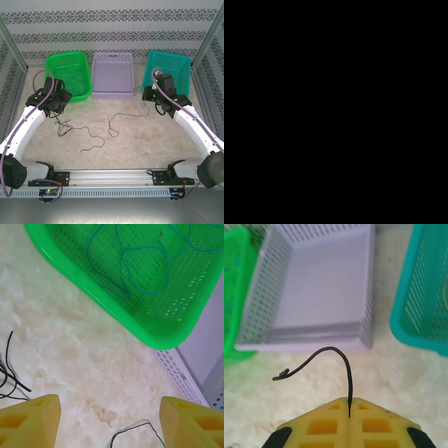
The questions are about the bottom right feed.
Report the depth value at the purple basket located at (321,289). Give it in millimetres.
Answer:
428
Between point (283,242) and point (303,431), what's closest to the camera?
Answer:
point (303,431)
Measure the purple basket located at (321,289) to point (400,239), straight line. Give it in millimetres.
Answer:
207
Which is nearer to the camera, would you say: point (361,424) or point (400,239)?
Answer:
point (361,424)
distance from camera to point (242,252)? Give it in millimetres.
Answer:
430
